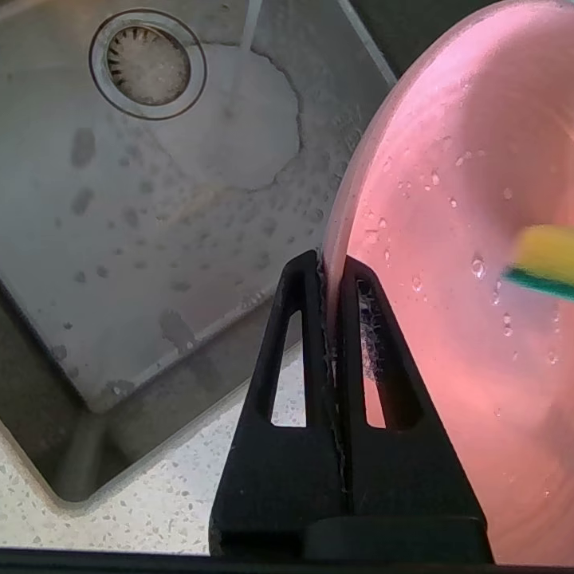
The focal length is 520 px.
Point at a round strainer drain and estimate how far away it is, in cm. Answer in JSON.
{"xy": [147, 62], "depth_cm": 51.6}
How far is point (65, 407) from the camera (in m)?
0.43
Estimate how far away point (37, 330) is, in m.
0.47
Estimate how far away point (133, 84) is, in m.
0.51
